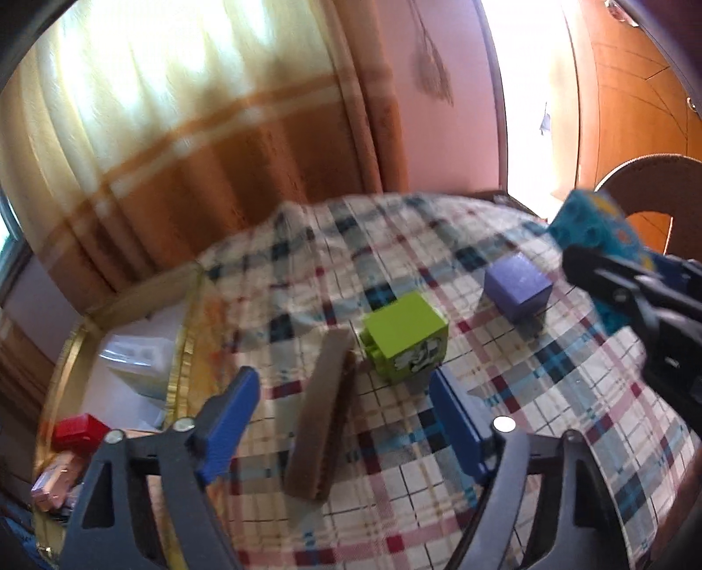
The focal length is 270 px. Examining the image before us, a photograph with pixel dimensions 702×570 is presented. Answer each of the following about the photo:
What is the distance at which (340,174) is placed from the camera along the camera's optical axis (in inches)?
21.70

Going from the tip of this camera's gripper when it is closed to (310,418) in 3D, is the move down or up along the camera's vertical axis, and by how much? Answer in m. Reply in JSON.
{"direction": "down", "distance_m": 0.024}

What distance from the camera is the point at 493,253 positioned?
0.641 ft

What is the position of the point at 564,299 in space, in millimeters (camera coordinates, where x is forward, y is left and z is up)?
(145, -159, 0)

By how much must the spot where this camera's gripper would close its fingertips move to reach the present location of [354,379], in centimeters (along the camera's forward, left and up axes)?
(2.8, -0.7, -1.4)

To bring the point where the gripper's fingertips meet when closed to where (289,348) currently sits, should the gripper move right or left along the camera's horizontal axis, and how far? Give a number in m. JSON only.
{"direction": "left", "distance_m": 0.038}

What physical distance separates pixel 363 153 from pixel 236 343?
0.457m

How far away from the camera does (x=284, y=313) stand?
0.213m

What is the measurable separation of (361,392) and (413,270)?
109 millimetres

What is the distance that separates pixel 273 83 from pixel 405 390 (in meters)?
0.611

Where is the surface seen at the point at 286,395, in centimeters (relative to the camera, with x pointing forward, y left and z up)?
(16.2, 3.7, -6.1)

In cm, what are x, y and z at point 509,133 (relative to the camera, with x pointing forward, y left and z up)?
(71.0, -61.7, 61.8)

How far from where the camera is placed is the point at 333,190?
586mm

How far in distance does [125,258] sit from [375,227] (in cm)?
58.5

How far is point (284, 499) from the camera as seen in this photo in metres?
0.114

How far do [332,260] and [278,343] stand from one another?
0.094 metres

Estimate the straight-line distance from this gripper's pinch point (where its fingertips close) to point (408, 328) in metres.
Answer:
0.040

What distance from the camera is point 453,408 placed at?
81mm

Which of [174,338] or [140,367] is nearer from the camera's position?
[140,367]

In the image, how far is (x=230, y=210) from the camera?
1.676ft

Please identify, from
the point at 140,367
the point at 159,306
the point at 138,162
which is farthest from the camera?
the point at 138,162

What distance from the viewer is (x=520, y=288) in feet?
0.486

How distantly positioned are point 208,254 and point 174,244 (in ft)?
0.984

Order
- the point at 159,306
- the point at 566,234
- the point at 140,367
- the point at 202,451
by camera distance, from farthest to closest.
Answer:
the point at 159,306
the point at 140,367
the point at 566,234
the point at 202,451

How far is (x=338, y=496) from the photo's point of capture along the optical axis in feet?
0.364

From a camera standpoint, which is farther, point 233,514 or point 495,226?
point 495,226

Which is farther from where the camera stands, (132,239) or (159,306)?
(132,239)
